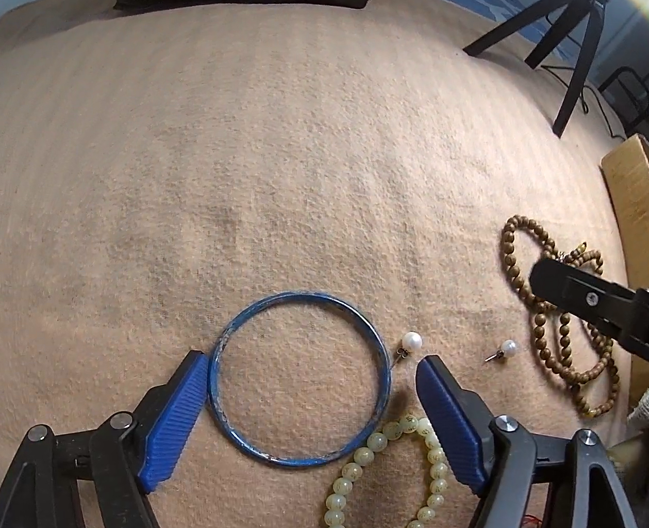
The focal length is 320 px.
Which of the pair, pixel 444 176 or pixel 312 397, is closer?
pixel 312 397

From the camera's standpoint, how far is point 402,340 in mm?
126

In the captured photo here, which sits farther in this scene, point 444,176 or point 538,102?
point 538,102

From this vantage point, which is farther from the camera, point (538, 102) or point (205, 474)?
point (538, 102)

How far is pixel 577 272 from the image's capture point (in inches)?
4.09

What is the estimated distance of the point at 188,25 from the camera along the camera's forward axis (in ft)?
0.569

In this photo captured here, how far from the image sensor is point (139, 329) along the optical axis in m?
0.106

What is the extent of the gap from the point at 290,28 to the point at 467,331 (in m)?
0.232

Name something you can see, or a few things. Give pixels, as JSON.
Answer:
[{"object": "blue bangle", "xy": [302, 379]}, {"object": "pale green bead bracelet", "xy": [384, 485]}]

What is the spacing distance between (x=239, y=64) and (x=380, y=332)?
17.3 cm

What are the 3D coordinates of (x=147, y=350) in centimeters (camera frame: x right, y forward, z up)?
(-6.7, 10.4, -3.3)

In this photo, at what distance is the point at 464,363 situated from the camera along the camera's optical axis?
5.08 inches

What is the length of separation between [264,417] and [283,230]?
75mm

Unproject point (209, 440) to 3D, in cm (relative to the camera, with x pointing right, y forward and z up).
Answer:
(-4.2, 9.8, -6.5)

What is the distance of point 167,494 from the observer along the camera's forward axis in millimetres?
87

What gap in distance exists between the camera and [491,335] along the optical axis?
136 mm

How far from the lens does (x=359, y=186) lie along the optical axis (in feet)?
0.486

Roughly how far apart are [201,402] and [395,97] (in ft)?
0.642
